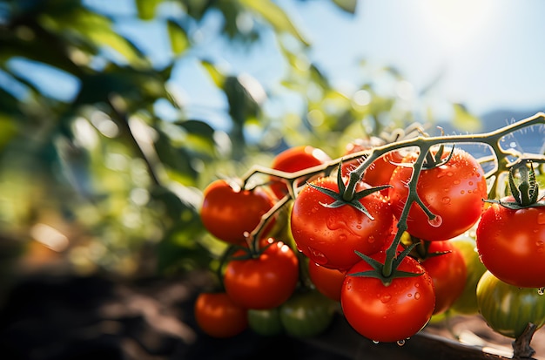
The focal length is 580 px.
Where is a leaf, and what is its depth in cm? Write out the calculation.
Pixel: (177, 37)
Endpoints: (171, 20), (182, 51)
Apparent size = √((182 − 171)² + (51 − 20)²) = 33 px
Actual size ≈ 3.4 cm
Distance from the camera = focal length × actual size ÷ apparent size = 580 × 3.4 ÷ 33 = 59.8 cm
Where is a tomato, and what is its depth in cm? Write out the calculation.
Pixel: (339, 226)
Endpoints: (291, 221), (391, 230)
Apparent size = √((391 − 291)² + (230 − 221)²) = 100 px
Actual size ≈ 4.2 cm
Distance from the camera = focal length × actual size ÷ apparent size = 580 × 4.2 ÷ 100 = 24.4 cm
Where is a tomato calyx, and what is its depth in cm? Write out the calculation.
Pixel: (345, 196)
Endpoints: (307, 184), (391, 186)
Apparent size = √((391 − 307)² + (186 − 184)²) = 84 px
Actual size ≈ 3.5 cm
Distance from the camera = focal length × actual size ÷ apparent size = 580 × 3.5 ÷ 84 = 24.2 cm
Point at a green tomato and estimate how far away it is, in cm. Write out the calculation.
Pixel: (471, 275)
Endpoints: (467, 314), (468, 235)
Apparent size = √((468 − 467)² + (314 − 235)²) = 79 px
Actual size ≈ 4.0 cm
Distance from the camera = focal length × actual size ÷ apparent size = 580 × 4.0 ÷ 79 = 29.4 cm
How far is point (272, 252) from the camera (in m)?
0.32
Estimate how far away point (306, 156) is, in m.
0.34
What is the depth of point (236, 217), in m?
0.32
